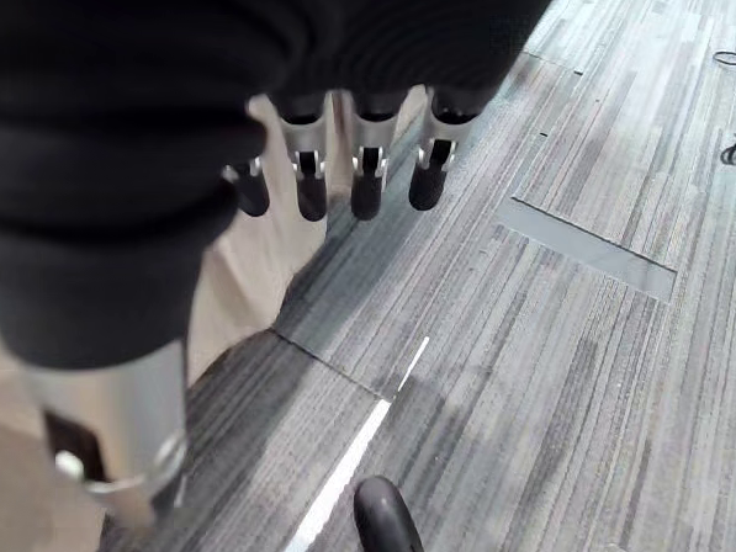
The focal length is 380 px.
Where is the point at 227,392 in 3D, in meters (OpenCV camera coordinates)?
(-0.213, 0.177, 0.574)

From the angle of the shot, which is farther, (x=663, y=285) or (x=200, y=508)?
(x=663, y=285)

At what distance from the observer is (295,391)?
0.58 m

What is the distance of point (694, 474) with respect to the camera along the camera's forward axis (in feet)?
1.79

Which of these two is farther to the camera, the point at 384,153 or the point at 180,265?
the point at 384,153

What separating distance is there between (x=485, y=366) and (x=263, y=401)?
0.35m

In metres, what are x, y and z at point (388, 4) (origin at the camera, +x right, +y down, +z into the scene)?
(0.003, -0.042, 0.062)

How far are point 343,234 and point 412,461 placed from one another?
400 mm

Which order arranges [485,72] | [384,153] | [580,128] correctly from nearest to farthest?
[485,72]
[384,153]
[580,128]

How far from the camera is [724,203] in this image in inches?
31.66

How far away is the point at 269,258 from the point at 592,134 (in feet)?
2.75

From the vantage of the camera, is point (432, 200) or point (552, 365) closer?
point (432, 200)

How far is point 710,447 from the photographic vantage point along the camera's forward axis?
563mm

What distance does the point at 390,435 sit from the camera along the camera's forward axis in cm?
55.6

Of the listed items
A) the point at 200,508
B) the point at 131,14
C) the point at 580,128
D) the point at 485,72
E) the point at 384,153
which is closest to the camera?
the point at 131,14

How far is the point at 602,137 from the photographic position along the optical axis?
883 millimetres

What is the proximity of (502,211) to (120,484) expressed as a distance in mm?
777

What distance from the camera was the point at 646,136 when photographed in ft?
2.92

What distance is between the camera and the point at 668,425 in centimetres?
57.6

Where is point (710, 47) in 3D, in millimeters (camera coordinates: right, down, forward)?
(931, -621, 1078)

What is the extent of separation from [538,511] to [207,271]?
527 millimetres

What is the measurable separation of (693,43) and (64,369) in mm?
1527

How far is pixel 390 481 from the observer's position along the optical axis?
52.9 centimetres
